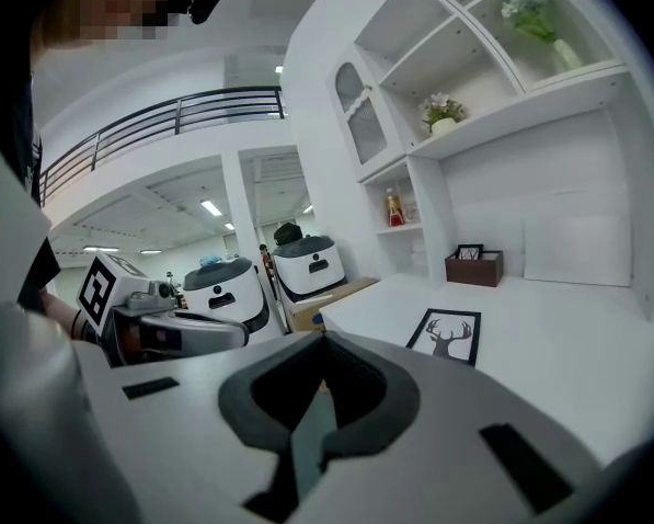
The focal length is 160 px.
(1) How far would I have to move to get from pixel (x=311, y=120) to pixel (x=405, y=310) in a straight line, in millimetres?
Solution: Close to 1907 mm.
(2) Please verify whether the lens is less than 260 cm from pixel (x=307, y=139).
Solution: yes
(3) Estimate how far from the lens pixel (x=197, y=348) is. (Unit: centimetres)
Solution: It's roughly 11.3 cm from the lens.
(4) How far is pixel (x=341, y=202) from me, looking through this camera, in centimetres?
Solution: Estimated at 140.2 cm.
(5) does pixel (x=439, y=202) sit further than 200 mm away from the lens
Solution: yes
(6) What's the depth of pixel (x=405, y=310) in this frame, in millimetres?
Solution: It's 499 mm away.
